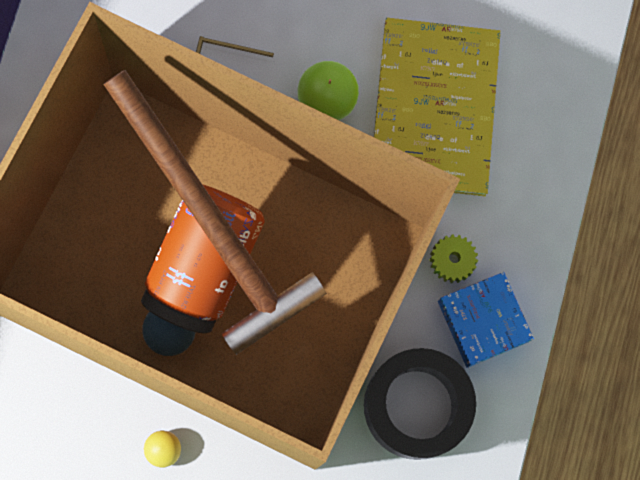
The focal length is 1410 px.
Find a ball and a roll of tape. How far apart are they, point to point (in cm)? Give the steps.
Ball: pixel (162, 449), depth ≈ 147.2 cm
Roll of tape: pixel (451, 382), depth ≈ 149.2 cm
Offset across the image ≈ 31.1 cm
Depth offset = 149.2 − 147.2 = 2.0 cm
Straight-line distance = √(offset across the image² + depth offset²) = √(31.1² + 2.0²) = 31.2 cm
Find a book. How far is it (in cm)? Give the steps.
Position in the image: (440, 97)
Edges: (377, 101), (493, 112)
Span in the image = √((493 − 377)² + (112 − 101)²) = 117 px
Real span ≈ 13.2 cm
Distance = focal length × real span ÷ span in the image = 1410 × 13.2 ÷ 117 = 159.1 cm
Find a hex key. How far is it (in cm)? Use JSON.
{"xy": [230, 46], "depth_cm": 159.8}
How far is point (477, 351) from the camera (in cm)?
151.9
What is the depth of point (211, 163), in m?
1.57
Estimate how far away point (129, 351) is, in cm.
152.7
